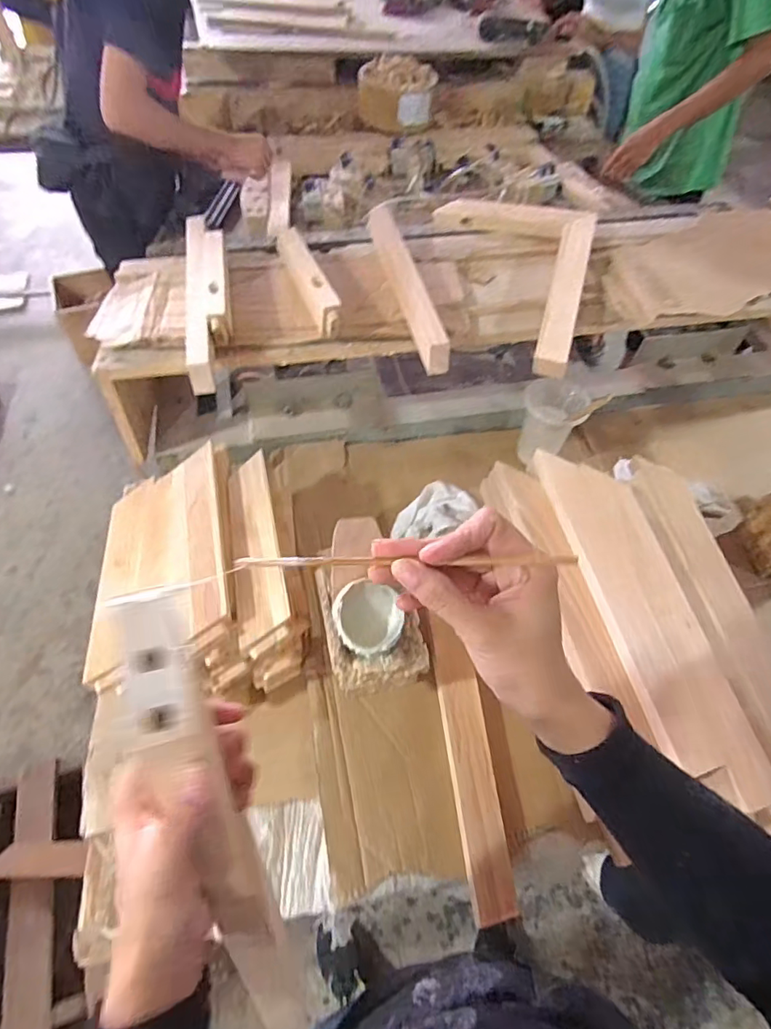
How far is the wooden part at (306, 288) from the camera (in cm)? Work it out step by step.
Edges: (281, 230), (336, 333)
Real size ≈ 19.0 cm
Size in the image = √((336 − 281)² + (333 − 230)²) = 117 px
Focal length ≈ 530 px
Distance from the camera = focal length × real size / size in the image = 530 × 19.0 / 117 = 86.1 cm
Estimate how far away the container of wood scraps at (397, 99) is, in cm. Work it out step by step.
Edges: (357, 82), (437, 82)
Real size ≈ 22.5 cm
Size in the image = 437 − 357 = 80 px
Distance from the camera = focal length × real size / size in the image = 530 × 22.5 / 80 = 149.1 cm
